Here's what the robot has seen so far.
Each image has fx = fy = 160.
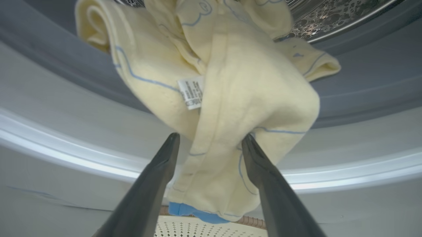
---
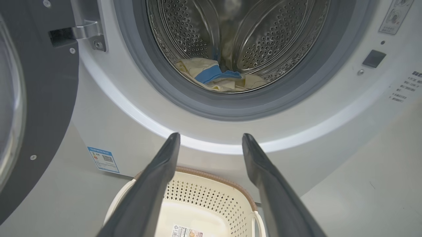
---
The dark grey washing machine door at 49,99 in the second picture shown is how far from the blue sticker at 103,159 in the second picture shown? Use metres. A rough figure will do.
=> 0.29 meters
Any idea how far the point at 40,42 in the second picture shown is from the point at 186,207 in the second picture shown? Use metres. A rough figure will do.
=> 0.47 meters
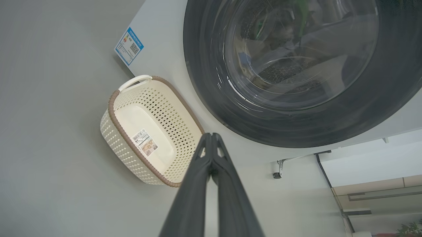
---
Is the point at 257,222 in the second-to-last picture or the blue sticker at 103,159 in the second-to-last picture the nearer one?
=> The point at 257,222 in the second-to-last picture
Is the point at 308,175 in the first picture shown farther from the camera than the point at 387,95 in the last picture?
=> No
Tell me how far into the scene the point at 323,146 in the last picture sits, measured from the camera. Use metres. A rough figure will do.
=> 0.42 meters
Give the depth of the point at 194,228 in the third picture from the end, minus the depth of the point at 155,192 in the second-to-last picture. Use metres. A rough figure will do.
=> 0.19 meters
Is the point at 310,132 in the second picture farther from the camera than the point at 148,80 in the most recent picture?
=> No
